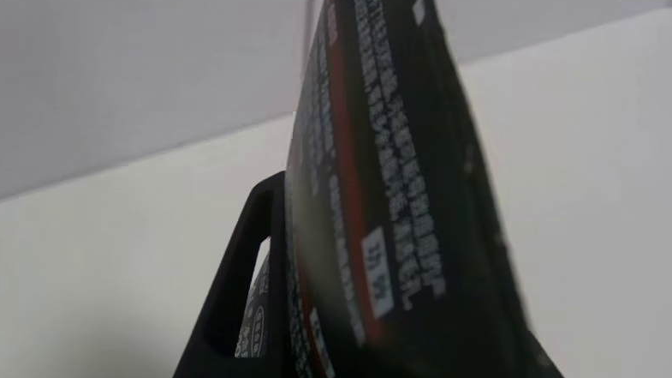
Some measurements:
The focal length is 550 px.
the spot at x=589, y=279 camera distance (mm):
320
distance from the spot at x=7, y=9 to the spot at x=64, y=25 (mm):
26
the spot at x=64, y=25 z-depth (mm):
261
more remote of the spot at x=7, y=9 and the spot at x=660, y=168:
spot at x=660, y=168
the spot at x=669, y=187 depth from viewpoint (mm):
374
Euclidean distance the spot at x=68, y=135 to the spot at x=669, y=187 (mm):
374
distance camera to the spot at x=68, y=135 (mm):
303
